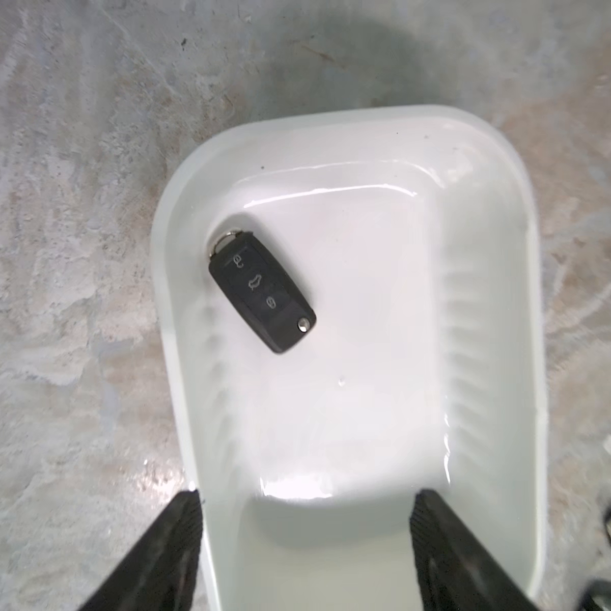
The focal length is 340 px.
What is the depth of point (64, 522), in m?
0.21
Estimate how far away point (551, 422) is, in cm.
22.2
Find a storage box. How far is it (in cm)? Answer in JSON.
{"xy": [532, 316], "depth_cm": 15.9}
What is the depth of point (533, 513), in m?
0.17
